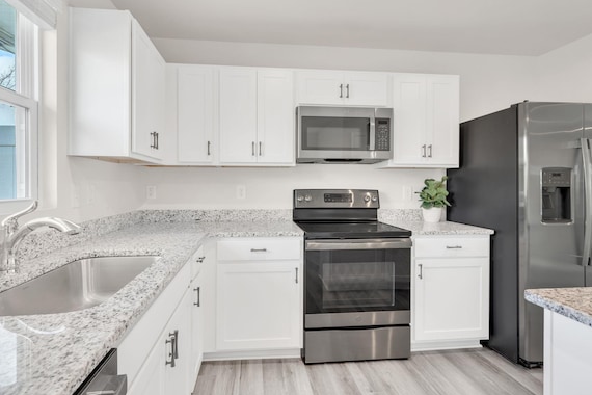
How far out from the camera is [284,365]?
224 cm

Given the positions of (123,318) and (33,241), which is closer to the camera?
(123,318)

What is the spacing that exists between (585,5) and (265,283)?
2.90m

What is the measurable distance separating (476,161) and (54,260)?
2775 mm

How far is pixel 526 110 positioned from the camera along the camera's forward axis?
216cm

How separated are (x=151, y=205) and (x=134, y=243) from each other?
3.61 ft

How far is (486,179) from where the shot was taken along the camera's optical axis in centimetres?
249

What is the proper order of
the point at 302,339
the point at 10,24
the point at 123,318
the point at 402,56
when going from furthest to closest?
the point at 402,56 → the point at 302,339 → the point at 10,24 → the point at 123,318

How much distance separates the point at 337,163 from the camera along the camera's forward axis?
2.83m

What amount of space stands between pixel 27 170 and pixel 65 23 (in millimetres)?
770

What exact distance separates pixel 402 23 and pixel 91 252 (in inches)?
100

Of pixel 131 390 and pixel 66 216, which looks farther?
pixel 66 216

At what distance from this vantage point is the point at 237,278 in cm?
220

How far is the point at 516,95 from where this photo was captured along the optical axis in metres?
3.15

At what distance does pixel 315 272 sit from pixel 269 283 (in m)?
0.32

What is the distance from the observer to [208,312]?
2.18 meters

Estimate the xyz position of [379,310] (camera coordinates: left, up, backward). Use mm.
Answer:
(-569, -772, -2301)

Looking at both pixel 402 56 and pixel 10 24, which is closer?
pixel 10 24

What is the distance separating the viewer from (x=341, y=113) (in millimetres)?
2485

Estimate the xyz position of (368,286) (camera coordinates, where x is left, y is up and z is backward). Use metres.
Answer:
(-0.49, -0.61, -2.29)

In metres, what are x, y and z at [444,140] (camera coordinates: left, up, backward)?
(-1.20, 0.46, -2.70)

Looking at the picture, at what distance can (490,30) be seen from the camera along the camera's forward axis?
2.62m

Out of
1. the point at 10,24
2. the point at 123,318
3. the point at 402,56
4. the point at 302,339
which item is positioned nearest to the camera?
the point at 123,318
